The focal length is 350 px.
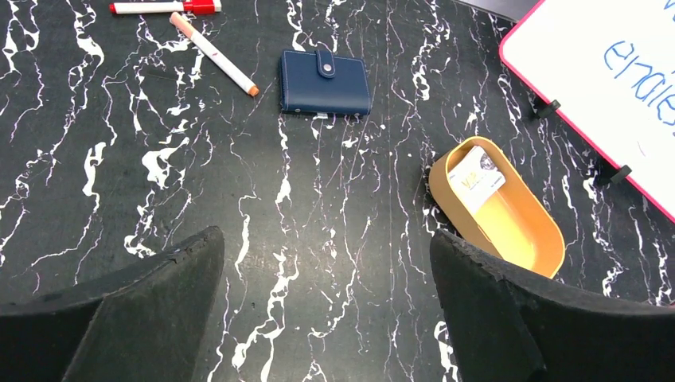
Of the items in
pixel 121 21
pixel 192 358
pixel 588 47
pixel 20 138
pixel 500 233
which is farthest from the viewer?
pixel 588 47

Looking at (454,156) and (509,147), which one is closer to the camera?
(454,156)

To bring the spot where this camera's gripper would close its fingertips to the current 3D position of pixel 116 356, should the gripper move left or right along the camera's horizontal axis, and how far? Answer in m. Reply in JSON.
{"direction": "left", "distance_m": 0.045}

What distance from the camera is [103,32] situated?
348 mm

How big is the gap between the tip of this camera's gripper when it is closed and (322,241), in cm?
21.7

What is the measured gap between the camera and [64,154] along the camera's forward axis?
0.306 m

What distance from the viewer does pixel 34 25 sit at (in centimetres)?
32.8

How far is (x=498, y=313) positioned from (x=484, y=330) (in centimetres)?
1.1

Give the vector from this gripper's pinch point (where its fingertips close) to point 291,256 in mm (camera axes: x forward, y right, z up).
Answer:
(199, -38, -45)

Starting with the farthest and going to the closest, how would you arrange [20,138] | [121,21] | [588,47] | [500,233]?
[588,47], [500,233], [121,21], [20,138]

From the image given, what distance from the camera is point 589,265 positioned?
485 mm

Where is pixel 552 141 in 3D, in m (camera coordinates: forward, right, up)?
(0.533, 0.347, 0.083)

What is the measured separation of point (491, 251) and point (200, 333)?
0.353 metres

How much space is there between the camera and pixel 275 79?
0.399 m

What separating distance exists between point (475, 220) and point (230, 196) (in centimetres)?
26.6

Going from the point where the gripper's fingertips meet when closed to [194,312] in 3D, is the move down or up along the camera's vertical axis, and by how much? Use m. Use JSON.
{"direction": "down", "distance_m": 0.023}

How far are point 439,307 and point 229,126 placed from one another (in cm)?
30.6

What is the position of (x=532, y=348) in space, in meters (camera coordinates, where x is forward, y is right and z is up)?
(0.074, 0.044, -0.034)

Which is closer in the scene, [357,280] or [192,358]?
[192,358]

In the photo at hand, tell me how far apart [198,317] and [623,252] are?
631 mm

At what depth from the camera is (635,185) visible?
1.735ft

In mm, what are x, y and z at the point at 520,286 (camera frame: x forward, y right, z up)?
(83, 46, -22)

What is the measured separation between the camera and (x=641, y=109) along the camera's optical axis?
49.2 centimetres

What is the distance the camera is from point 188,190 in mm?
333

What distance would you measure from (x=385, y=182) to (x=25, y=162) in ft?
1.147

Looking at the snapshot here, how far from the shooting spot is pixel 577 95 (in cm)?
50.6

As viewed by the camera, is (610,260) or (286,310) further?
(610,260)
